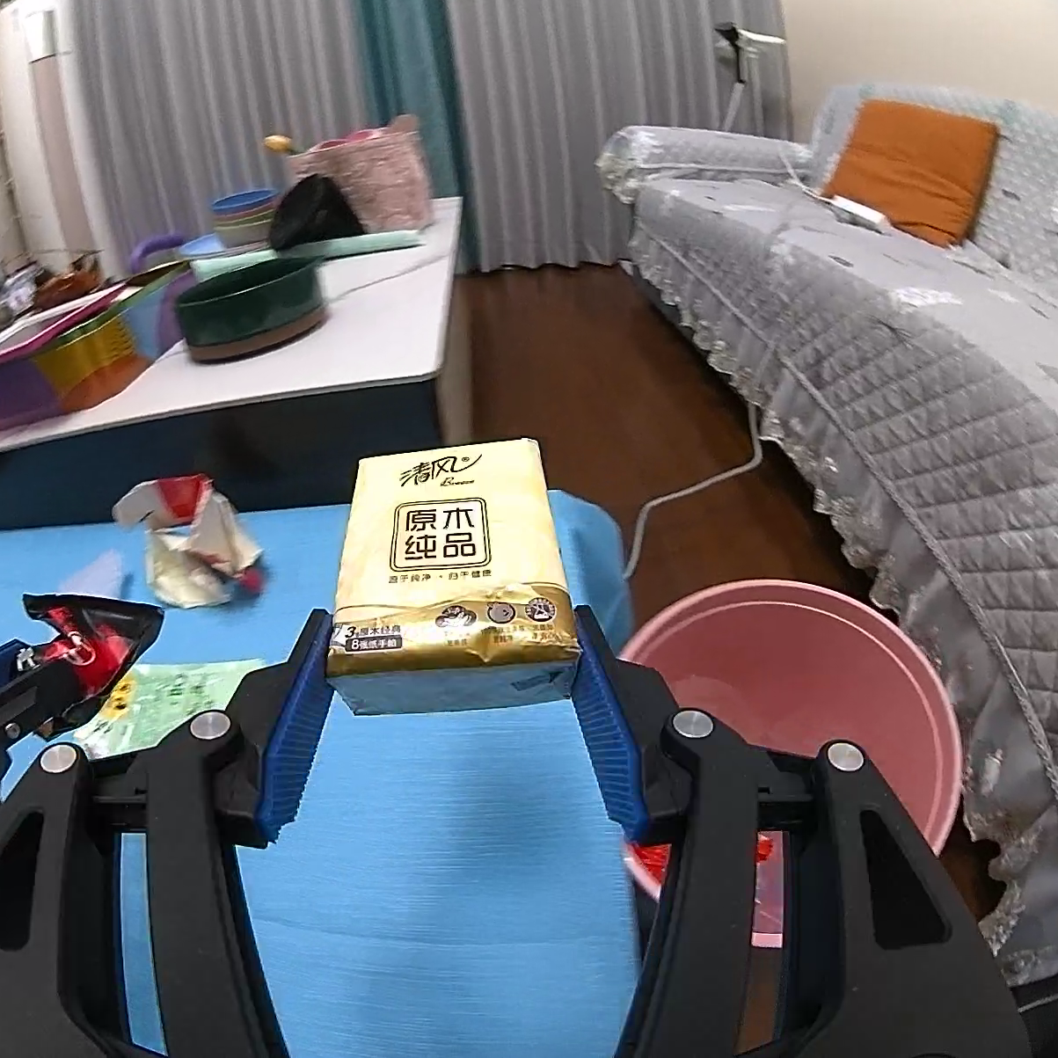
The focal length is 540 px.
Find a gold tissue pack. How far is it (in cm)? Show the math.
Position in the image: (452, 587)
Endpoints: (337, 593), (562, 567)
Size in pixels = √((562 − 337)² + (593 − 567)²) = 226 px
Real size ≈ 5.1 cm
Depth = focal length × real size ÷ size in pixels = 540 × 5.1 ÷ 226 = 12.2 cm
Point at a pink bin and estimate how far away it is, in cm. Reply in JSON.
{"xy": [799, 667], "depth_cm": 33.8}
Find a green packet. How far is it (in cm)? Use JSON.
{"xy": [154, 698], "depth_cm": 27.5}
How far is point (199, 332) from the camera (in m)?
0.422
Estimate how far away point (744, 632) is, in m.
0.345
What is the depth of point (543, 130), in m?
1.737
